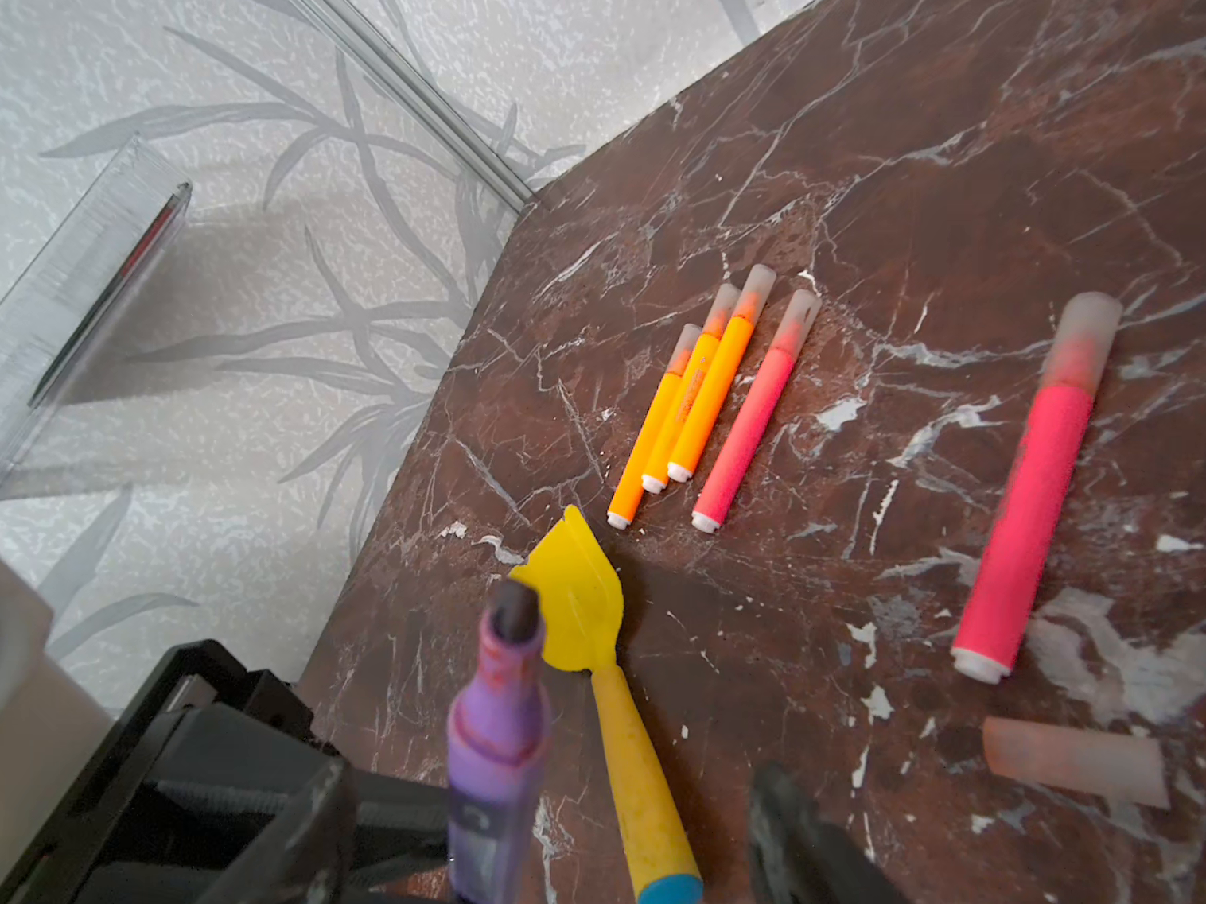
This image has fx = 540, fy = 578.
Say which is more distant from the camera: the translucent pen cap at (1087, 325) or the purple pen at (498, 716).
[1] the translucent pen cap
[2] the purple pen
[1] the translucent pen cap
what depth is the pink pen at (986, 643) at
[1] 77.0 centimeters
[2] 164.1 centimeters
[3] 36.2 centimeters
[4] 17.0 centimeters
[4] 17.0 centimeters
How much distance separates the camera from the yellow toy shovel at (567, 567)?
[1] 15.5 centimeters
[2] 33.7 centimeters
[2] 33.7 centimeters
